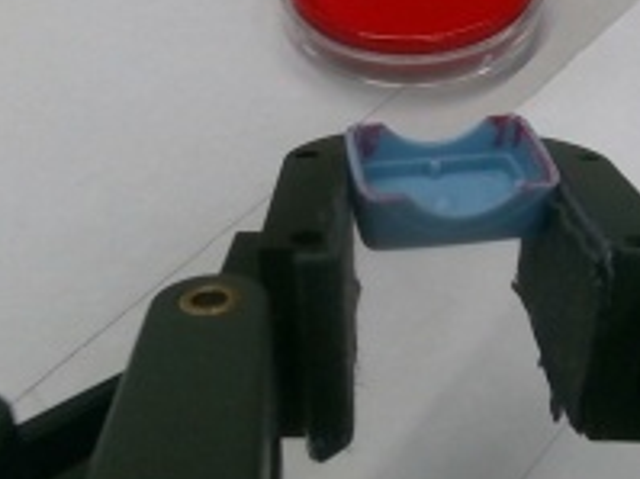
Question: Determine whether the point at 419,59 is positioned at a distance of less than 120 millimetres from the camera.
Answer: nope

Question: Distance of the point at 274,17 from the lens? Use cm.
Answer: 22.7 centimetres

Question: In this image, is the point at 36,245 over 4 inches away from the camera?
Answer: yep

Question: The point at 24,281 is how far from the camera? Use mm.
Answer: 178 millimetres

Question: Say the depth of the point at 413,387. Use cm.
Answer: 15.0 centimetres

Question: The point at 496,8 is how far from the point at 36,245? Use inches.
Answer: 5.5 inches

